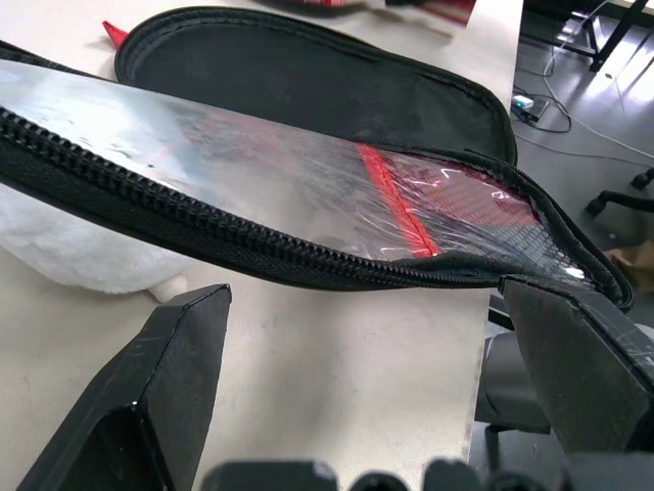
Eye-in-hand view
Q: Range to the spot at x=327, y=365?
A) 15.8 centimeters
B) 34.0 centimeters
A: A)
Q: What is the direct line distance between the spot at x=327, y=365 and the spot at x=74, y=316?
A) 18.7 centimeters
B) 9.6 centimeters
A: B)
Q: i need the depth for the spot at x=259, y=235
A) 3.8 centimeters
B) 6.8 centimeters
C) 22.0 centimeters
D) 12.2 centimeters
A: B)
